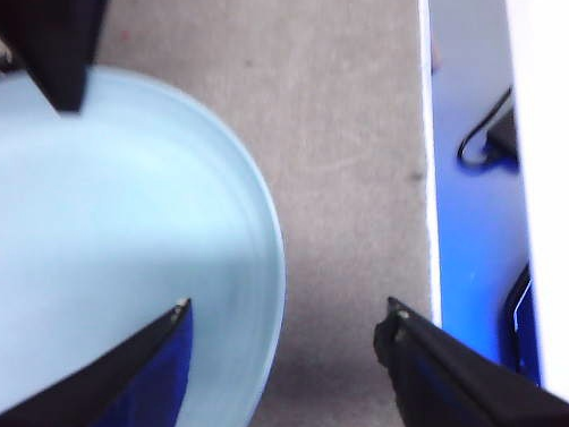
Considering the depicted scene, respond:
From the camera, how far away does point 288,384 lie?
30.7cm

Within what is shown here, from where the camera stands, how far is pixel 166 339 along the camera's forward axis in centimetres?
10.7

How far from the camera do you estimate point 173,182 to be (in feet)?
0.712

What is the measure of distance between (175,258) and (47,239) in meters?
0.058

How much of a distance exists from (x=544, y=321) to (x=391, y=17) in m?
0.223

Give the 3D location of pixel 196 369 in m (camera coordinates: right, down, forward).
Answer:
(-0.033, 0.059, 0.194)

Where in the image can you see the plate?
[65,280]

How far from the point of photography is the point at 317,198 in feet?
1.107

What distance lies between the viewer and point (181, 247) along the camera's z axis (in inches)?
8.29

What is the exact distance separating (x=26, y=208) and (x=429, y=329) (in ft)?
0.601

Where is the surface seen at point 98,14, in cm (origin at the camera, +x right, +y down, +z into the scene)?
(-6.8, -7.3, 18.9)

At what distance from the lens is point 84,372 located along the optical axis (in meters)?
0.093

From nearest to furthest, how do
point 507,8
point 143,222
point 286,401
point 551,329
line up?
point 143,222 < point 551,329 < point 286,401 < point 507,8

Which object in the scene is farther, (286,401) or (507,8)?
(507,8)

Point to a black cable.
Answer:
[465, 148]

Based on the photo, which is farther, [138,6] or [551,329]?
[138,6]

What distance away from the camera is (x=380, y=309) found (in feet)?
0.987

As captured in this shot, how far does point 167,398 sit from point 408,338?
5.2 cm

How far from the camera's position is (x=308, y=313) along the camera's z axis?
315 millimetres
